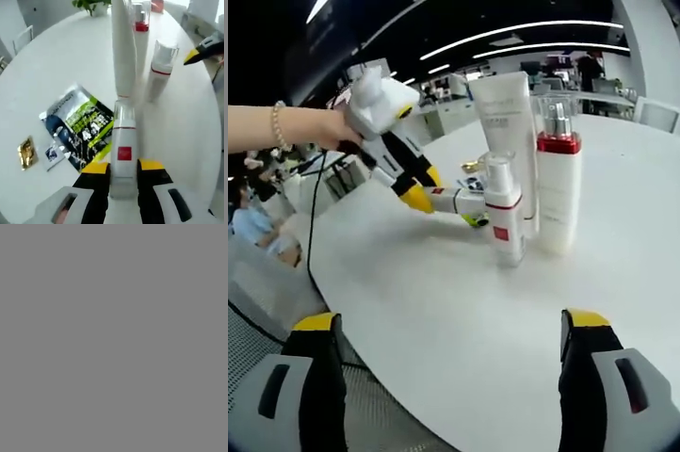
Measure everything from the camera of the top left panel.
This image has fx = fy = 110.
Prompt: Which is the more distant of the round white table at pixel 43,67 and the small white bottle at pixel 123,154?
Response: round white table

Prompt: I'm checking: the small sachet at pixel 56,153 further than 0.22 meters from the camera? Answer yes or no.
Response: No

